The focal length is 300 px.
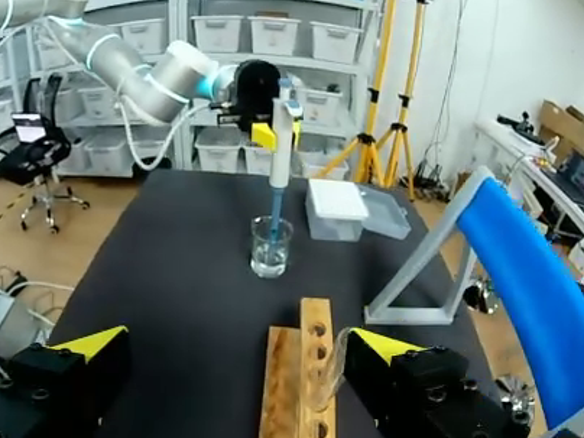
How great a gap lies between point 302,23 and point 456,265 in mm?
1924

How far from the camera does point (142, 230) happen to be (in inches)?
21.62

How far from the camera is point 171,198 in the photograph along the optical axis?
2.135 feet

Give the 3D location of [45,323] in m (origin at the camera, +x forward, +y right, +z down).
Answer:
(0.948, -1.050, 0.461)

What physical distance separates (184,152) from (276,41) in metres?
0.96

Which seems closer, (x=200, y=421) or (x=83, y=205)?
(x=200, y=421)

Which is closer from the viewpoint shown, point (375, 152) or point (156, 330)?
point (156, 330)

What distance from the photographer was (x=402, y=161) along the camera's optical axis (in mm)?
2511

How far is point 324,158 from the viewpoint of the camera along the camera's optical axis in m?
2.12

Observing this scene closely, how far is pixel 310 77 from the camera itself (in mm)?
1986

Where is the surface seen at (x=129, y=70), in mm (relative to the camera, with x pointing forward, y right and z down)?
(490, -309, -301)

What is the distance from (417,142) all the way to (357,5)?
1332 millimetres

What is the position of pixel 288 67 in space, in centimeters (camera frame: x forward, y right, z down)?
(192.1, 0.7, -104.0)

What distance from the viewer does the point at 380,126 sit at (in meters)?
2.32

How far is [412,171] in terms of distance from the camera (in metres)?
2.59

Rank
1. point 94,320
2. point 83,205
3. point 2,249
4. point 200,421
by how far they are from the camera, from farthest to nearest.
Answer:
point 83,205 > point 2,249 > point 94,320 > point 200,421

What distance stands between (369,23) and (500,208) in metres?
1.95

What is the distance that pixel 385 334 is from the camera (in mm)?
430

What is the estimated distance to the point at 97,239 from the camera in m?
1.54

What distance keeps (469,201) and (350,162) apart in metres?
1.79

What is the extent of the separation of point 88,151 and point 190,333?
6.601 ft

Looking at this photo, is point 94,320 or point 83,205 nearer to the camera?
point 94,320

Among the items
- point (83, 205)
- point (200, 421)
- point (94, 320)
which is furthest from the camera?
point (83, 205)
